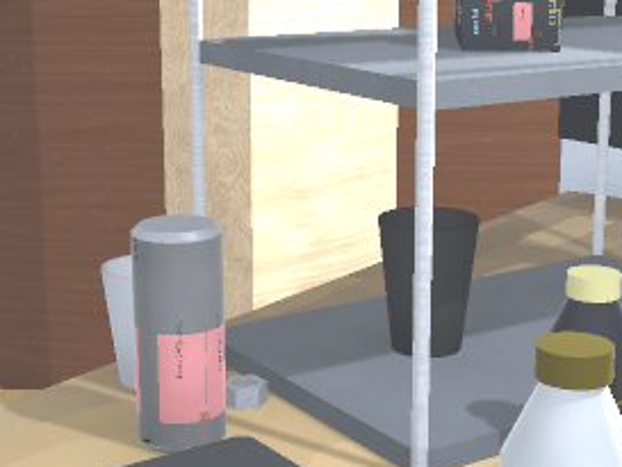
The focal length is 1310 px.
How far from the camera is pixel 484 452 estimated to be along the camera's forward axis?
763mm

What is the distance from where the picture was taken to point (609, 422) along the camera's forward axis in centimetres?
49.1

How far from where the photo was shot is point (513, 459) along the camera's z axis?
499 mm

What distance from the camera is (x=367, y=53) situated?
0.814 meters
